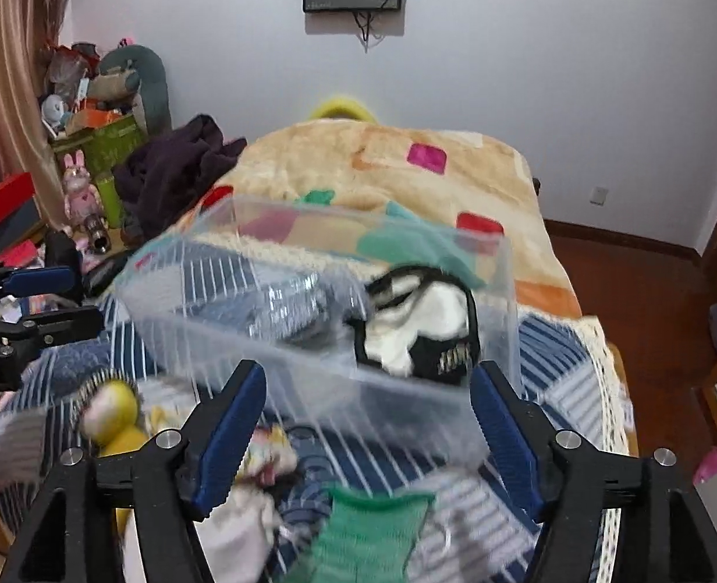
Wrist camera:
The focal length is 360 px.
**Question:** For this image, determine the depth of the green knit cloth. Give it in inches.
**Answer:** About 5.3 in.

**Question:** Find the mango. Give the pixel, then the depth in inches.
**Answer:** No mango in view, so I can't say.

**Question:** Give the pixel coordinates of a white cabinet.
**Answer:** This photo doesn't show any white cabinet.

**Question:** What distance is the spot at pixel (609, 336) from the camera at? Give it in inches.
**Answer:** About 43.8 in.

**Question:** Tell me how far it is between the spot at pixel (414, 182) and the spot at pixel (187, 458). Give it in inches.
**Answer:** About 25.0 in.

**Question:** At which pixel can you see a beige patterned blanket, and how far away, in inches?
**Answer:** (388, 167), 26.9 in

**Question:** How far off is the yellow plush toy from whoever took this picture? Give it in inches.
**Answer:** About 7.1 in.

